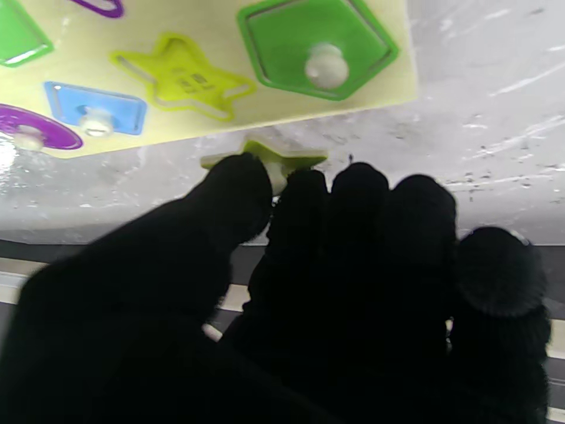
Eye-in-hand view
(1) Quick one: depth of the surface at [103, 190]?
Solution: 298 mm
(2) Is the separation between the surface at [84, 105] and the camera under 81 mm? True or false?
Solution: false
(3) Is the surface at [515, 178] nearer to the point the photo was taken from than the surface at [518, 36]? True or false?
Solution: false
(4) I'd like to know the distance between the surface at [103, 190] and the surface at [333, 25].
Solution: 274 mm
